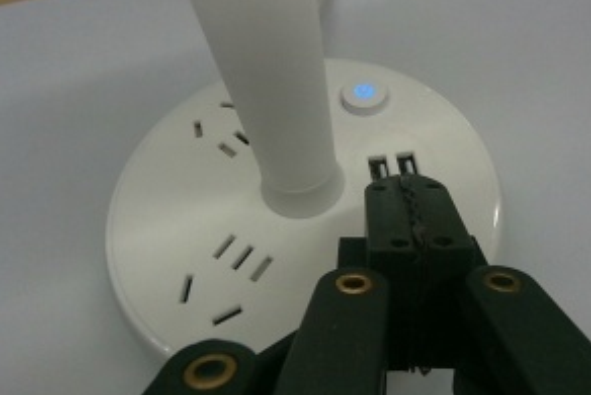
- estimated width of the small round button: 1.5 cm
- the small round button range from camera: 14.7 cm
